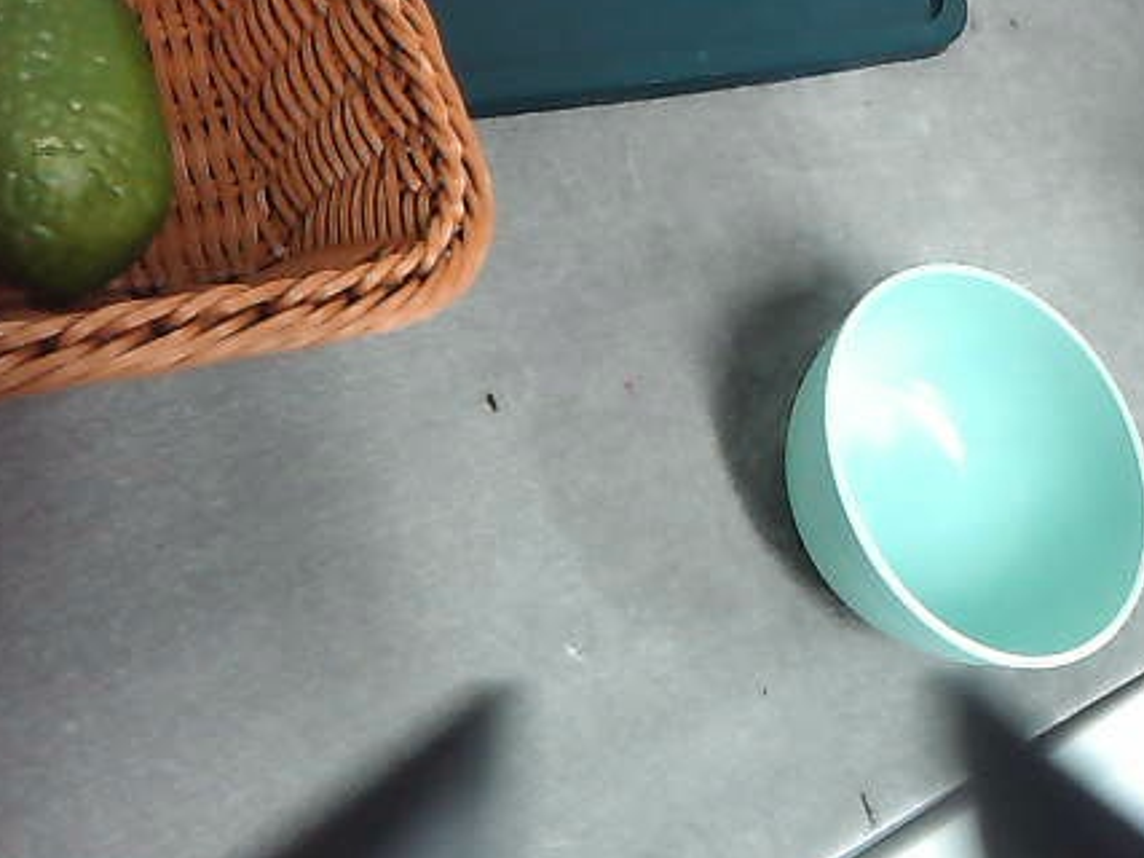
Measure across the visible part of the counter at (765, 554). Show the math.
Real size ≈ 24.0 cm
Edges: (503, 120), (918, 806)
Size in the image = √((918 − 503)² + (806 − 120)²) = 802 px
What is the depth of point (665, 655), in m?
0.34
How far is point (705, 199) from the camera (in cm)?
39.7
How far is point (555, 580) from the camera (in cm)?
32.8
